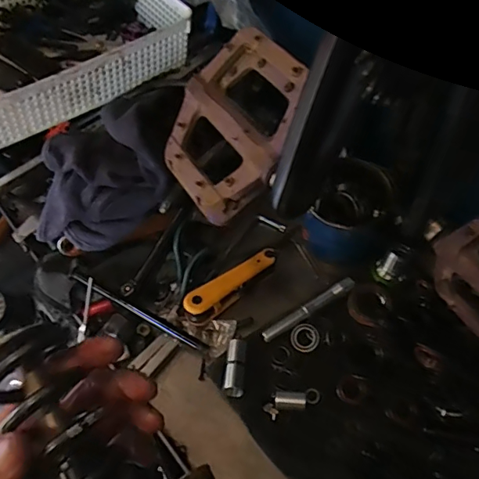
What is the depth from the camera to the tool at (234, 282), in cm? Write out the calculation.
Edge pixels: (184, 309), (276, 256)
Real span across the view ~ 12.8 cm
Span in the image = sqrt((276 - 184)**2 + (309 - 256)**2) = 106 px
Focal length ~ 490 px
Depth = focal length * real span / span in the image = 490 * 12.8 / 106 = 59.2 cm
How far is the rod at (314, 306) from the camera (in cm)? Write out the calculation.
Edge pixels: (263, 338), (353, 280)
Real span across the view ~ 12.8 cm
Span in the image = sqrt((353 - 263)**2 + (338 - 280)**2) = 107 px
Depth = focal length * real span / span in the image = 490 * 12.8 / 107 = 58.6 cm
